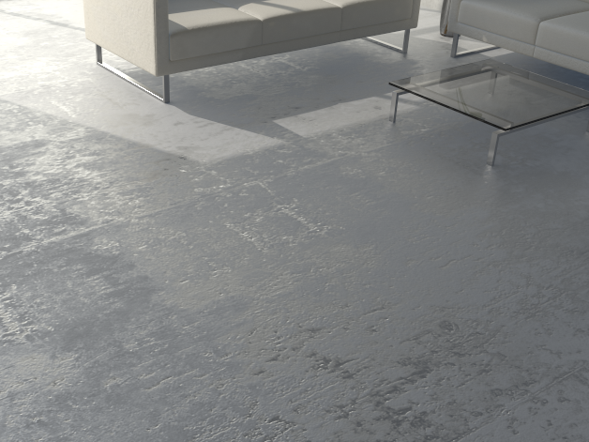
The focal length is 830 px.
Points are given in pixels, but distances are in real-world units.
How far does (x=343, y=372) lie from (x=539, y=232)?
4.04ft

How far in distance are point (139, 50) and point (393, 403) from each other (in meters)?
2.63

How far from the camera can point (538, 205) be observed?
348 cm

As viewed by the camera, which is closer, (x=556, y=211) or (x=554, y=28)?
(x=556, y=211)

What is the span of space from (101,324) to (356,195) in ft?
4.34

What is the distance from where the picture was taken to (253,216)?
128 inches

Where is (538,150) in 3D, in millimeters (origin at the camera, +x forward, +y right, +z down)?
(4005, 1151, -330)

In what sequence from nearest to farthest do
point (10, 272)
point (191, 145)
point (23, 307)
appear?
1. point (23, 307)
2. point (10, 272)
3. point (191, 145)

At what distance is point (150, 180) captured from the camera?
3494 mm

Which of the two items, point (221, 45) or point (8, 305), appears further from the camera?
point (221, 45)

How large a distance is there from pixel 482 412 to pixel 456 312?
19.4 inches

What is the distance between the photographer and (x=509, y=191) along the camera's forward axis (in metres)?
3.58

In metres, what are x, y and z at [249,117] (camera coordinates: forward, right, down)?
(4.20, -0.23, -0.52)

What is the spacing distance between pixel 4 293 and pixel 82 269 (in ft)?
0.91

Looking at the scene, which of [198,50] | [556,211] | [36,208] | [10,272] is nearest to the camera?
[10,272]

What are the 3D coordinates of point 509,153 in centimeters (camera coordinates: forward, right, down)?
(396, 100, -31)

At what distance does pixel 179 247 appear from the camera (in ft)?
9.89

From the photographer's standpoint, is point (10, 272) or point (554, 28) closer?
point (10, 272)

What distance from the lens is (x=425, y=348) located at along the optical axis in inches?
100

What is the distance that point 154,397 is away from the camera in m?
2.27

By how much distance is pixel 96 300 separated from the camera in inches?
105

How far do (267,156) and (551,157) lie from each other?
1325mm

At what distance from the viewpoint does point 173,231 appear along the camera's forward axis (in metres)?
3.12
